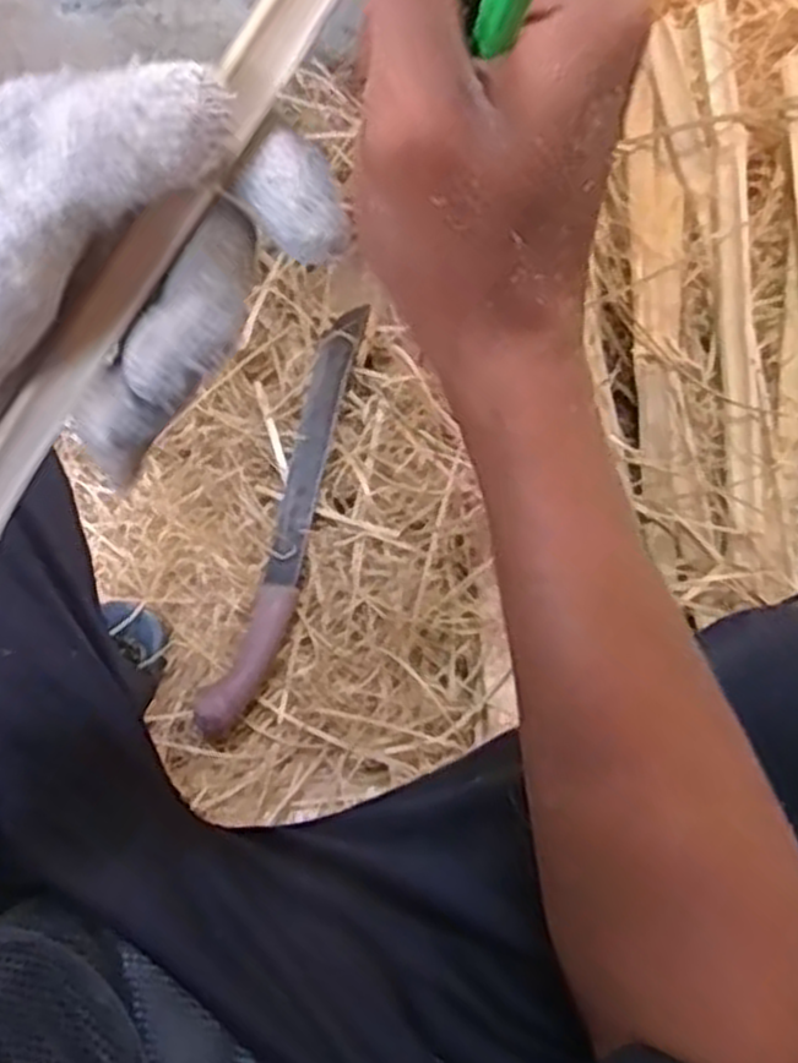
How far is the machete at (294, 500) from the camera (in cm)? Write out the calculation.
Edge pixels: (367, 304), (216, 741)
True span ≈ 40.2 cm
Apparent span = √((367 − 216)² + (741 − 304)²) = 462 px
Focal length ≈ 970 px
Depth = focal length × true span / apparent span = 970 × 40.2 / 462 = 84.4 cm
